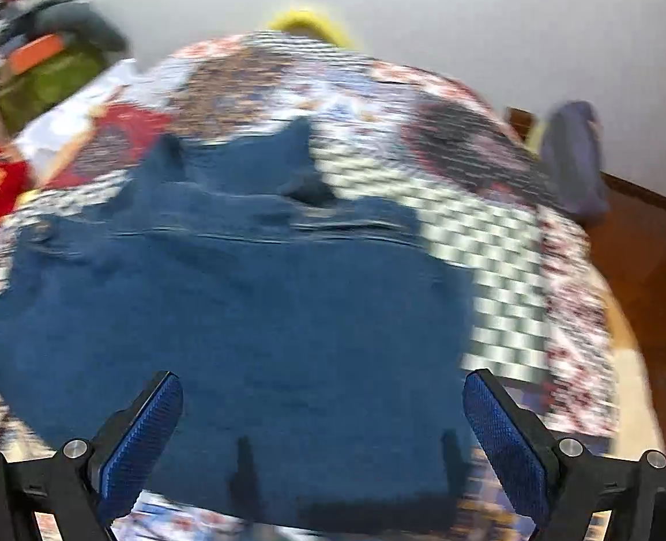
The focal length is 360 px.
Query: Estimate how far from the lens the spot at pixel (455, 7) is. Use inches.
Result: About 37.8 inches from the camera.
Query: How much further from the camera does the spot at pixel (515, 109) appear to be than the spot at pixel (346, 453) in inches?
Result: Just about 18.8 inches.
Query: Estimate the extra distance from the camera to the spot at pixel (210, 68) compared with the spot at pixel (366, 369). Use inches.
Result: 12.4 inches farther.
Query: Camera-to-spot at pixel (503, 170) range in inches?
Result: Estimated at 15.1 inches.
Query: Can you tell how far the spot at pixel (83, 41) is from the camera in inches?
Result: The depth is 41.0 inches.
